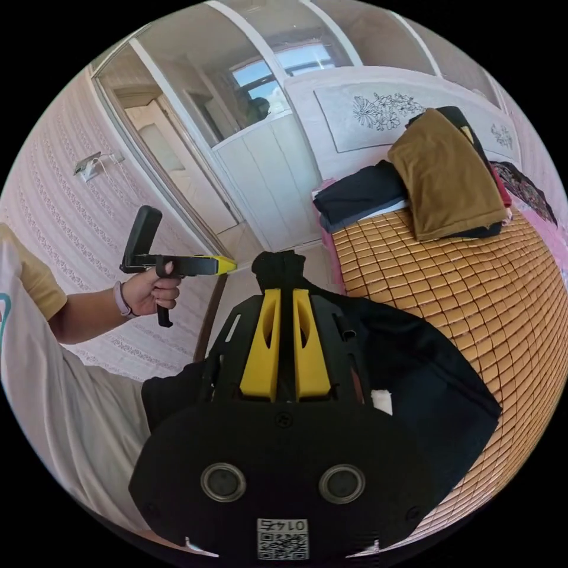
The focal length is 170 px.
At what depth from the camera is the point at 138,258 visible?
7.15 inches

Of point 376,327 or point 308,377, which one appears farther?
point 376,327

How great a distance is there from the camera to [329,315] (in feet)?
0.297

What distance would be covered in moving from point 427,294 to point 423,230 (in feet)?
0.591

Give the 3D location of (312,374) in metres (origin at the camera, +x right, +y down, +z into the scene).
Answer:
(0.011, 0.034, 0.063)

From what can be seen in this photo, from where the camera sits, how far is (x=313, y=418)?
0.044 metres

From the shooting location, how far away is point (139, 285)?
0.629ft

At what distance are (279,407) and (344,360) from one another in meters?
0.035

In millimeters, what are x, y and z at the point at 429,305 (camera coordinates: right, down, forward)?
(272, 27, 243)

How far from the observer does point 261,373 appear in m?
0.064

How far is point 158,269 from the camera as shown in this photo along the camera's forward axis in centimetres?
18.6

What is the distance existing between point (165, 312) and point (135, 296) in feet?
0.189

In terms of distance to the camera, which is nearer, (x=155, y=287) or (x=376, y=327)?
(x=155, y=287)

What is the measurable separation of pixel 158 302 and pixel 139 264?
0.217ft

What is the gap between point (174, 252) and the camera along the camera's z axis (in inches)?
45.88

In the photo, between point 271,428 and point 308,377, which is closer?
point 271,428

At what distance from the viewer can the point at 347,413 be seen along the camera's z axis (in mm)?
44
